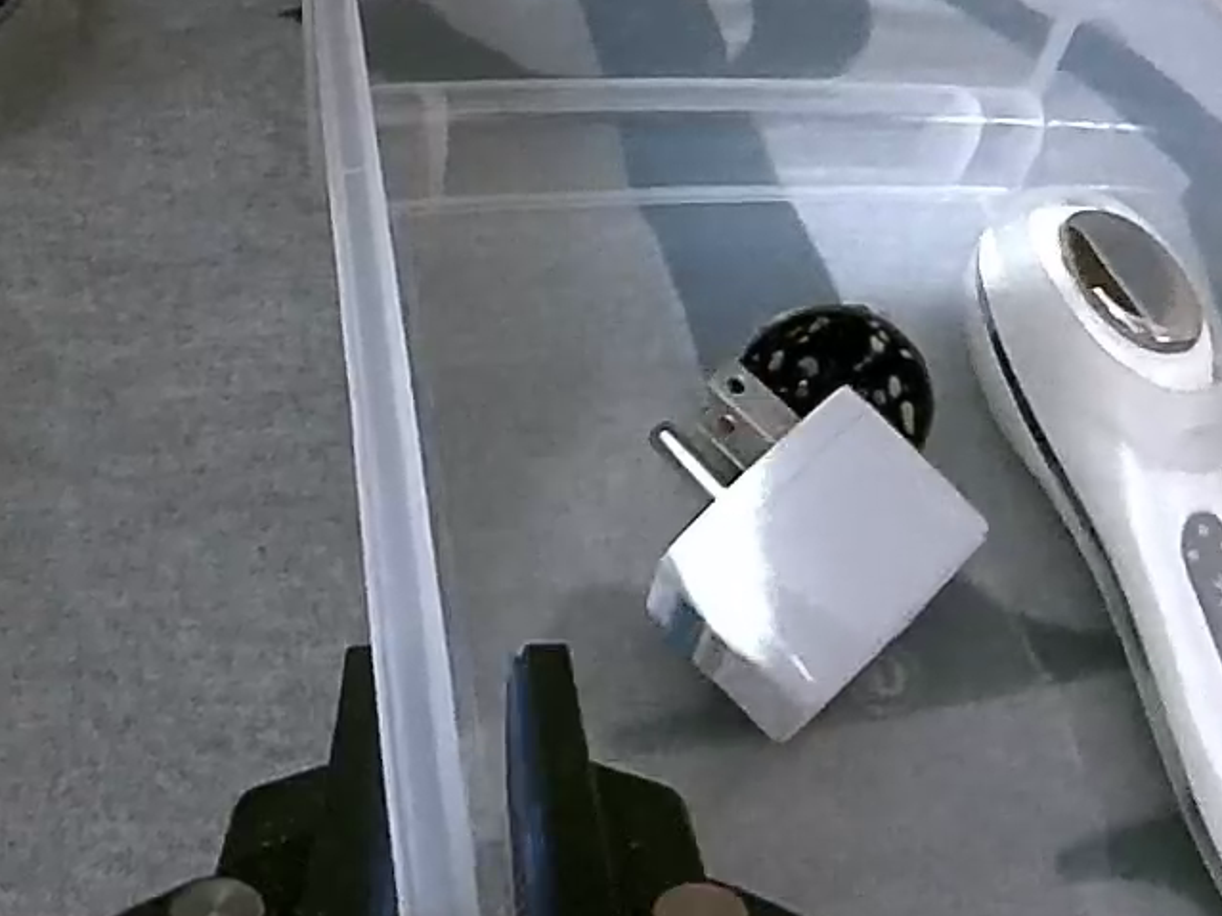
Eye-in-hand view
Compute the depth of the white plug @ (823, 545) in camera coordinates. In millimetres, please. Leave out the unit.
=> 147
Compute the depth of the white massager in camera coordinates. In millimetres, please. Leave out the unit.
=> 169
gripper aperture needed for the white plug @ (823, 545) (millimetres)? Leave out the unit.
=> 41
